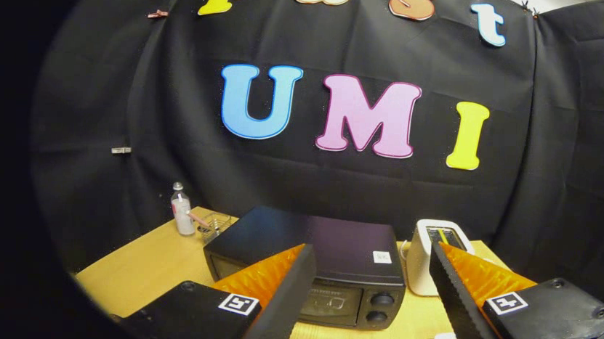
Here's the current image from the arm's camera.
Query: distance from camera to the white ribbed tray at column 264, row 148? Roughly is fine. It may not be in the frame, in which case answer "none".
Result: none
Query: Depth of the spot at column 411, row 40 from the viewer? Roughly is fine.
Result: Approx. 0.75m.
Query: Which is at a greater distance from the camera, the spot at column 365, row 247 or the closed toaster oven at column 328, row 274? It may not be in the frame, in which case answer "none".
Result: The spot at column 365, row 247.
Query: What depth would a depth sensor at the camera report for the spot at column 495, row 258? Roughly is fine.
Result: Approx. 0.53m.
